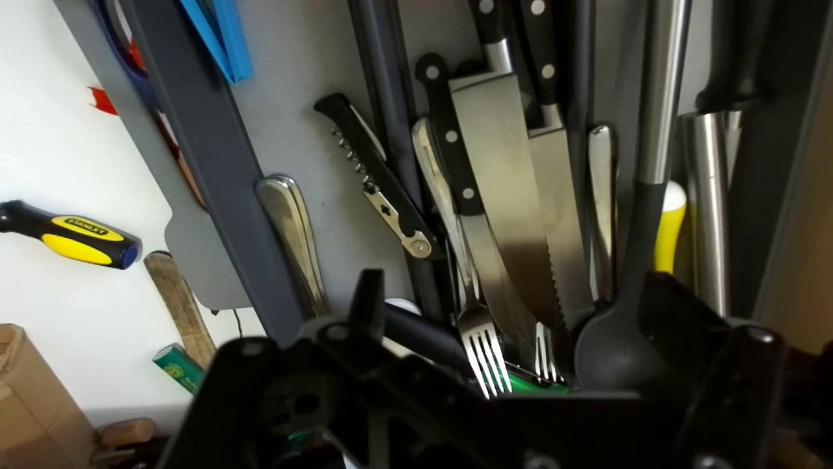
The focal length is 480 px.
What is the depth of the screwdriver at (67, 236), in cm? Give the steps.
Actual span ≈ 3.0 cm
Endpoints: (62, 256), (73, 215)
Apparent span = √((73 - 62)² + (256 - 215)²) = 42 px
Depth = focal length · actual span / apparent span = 480 · 3.0 / 42 = 34.3 cm
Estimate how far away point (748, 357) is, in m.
0.101
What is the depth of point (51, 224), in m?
0.342
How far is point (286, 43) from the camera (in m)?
0.274
